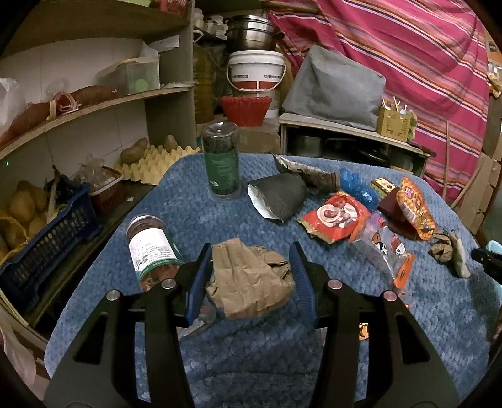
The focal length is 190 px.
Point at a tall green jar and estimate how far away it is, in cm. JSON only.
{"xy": [221, 160], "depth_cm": 28.2}
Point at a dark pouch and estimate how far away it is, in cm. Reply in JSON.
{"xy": [279, 197], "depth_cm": 27.8}
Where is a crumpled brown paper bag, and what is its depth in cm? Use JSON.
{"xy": [247, 279], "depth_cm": 8.8}
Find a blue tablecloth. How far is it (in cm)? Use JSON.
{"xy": [194, 204], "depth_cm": 32.1}
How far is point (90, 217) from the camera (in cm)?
34.8
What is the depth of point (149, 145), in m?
0.81
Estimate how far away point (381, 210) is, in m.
0.30
